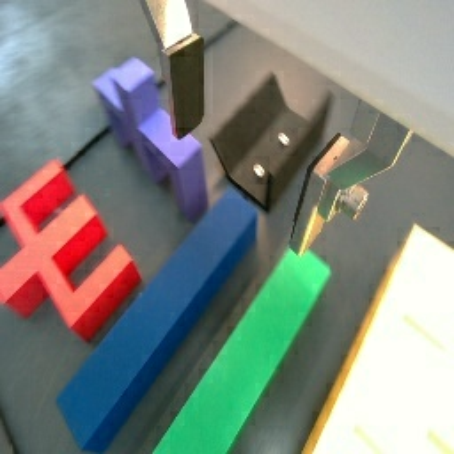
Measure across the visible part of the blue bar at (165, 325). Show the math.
Physical size ≈ 4.9 cm
Endpoints: (134, 303), (183, 338)
Apparent size = √((183 - 134)² + (338 - 303)²) = 60 px
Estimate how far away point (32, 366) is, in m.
0.252
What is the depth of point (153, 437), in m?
0.222
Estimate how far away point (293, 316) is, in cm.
22.1
